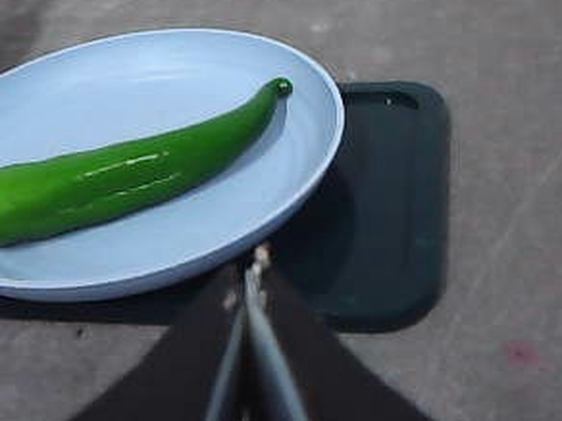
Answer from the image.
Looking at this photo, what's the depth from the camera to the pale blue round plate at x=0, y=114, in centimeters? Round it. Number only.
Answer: 43
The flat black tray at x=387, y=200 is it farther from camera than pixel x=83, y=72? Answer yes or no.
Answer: No
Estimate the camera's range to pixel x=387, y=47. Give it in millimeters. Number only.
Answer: 478
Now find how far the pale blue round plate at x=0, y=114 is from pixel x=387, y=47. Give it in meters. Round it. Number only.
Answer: 0.21
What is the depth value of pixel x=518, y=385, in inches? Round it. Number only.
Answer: 11
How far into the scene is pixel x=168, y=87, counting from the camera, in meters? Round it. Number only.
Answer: 0.45
